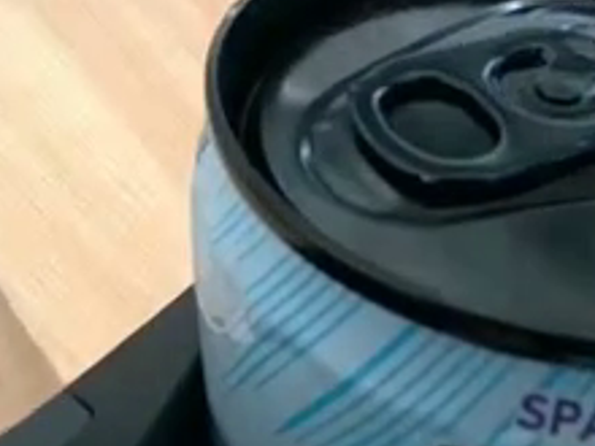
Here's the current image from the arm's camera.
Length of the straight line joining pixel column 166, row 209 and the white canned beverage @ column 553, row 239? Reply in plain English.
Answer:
~219 millimeters
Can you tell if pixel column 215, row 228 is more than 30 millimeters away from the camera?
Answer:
Yes.
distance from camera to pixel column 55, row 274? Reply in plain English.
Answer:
About 260 millimeters from the camera.
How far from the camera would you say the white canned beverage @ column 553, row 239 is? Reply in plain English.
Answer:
Estimated at 68 millimeters.
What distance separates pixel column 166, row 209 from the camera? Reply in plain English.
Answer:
It's 278 millimeters away.
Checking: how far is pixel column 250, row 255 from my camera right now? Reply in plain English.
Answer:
I'd estimate 65 millimeters.
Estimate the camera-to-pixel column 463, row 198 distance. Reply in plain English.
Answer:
That's 70 millimeters.
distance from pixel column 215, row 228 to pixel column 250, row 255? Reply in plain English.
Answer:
About 5 millimeters, straight-line.
